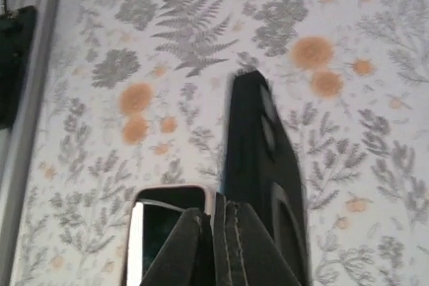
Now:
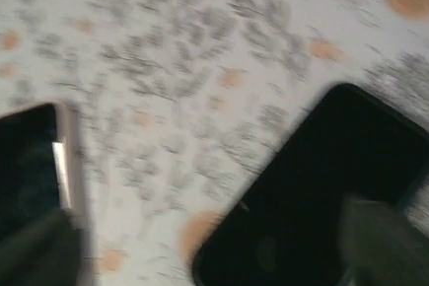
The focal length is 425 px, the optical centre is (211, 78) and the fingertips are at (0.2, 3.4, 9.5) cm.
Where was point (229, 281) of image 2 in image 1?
out of view
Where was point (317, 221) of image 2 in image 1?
out of view
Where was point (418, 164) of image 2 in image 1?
out of view
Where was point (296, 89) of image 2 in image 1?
[416, 228]
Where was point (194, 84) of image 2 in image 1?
[324, 201]
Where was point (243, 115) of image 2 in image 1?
[364, 240]
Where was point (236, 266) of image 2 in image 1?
out of view
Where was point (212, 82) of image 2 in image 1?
[341, 204]
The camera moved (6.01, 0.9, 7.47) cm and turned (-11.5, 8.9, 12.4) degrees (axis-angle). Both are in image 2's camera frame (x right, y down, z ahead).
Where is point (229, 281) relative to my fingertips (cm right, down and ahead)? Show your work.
Match in image 1: out of view, so can't triangulate
Depth by eye ≈ 24.3 cm
Right of the camera = (x - centre x) · depth / focal length = (229 - 211) · 24.3 / 425 = 1.0 cm
Down from the camera = (y - centre y) · depth / focal length = (281 - 78) · 24.3 / 425 = 11.6 cm
From the fingertips = (right, down, depth) - fingertips = (1.0, 11.6, 24.3) - (0.2, 3.4, 9.5) = (0.8, 8.2, 14.8) cm
Would closing now pinch that exact spot? no
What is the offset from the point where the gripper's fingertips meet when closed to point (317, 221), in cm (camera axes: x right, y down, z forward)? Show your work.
Match in image 1: out of view, so can't triangulate
Depth by eye ≈ 24.2 cm
Right of the camera = (x - centre x) · depth / focal length = (317 - 211) · 24.2 / 425 = 6.0 cm
Down from the camera = (y - centre y) · depth / focal length = (221 - 78) · 24.2 / 425 = 8.1 cm
From the fingertips = (right, down, depth) - fingertips = (6.0, 8.1, 24.2) - (0.2, 3.4, 9.5) = (5.8, 4.7, 14.7) cm
Would closing now pinch that exact spot? no
